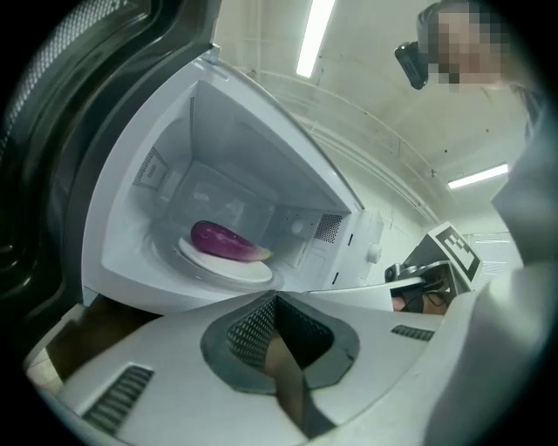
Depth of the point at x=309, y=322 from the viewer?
2.5 inches

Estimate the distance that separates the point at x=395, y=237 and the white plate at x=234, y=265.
135.8 inches

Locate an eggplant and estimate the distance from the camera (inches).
x=228, y=241, 7.2 inches

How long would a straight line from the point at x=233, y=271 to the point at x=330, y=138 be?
97.2 inches

